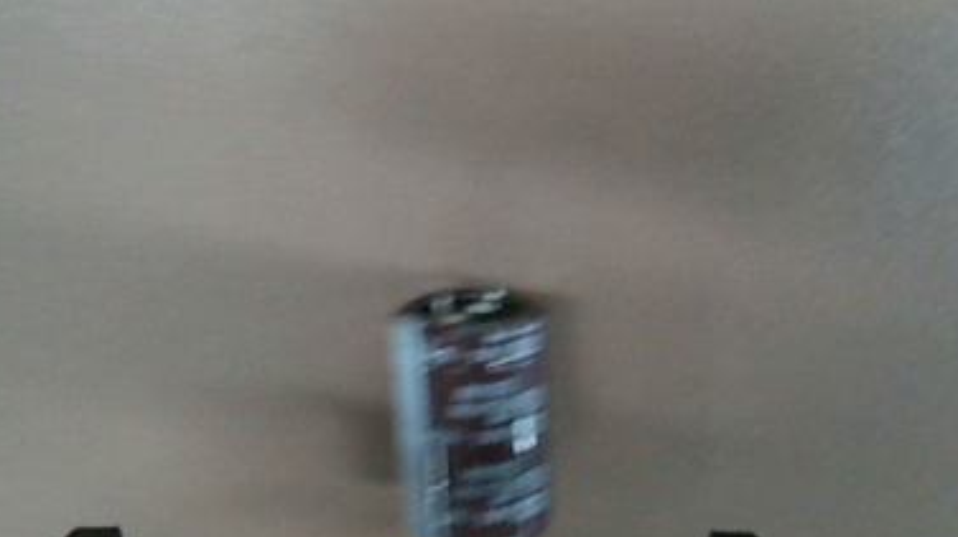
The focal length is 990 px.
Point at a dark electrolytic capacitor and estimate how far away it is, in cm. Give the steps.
Location: (472, 342)
Opposite edges: (397, 422), (547, 419)
Apparent size = sqrt((547 - 397)^2 + (422 - 419)^2) = 150 px
True size: about 2.9 cm
Depth = focal length * true size / apparent size = 990 * 2.9 / 150 = 19.1 cm
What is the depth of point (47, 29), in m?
0.200
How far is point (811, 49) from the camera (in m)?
0.199
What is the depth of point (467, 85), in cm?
20.1
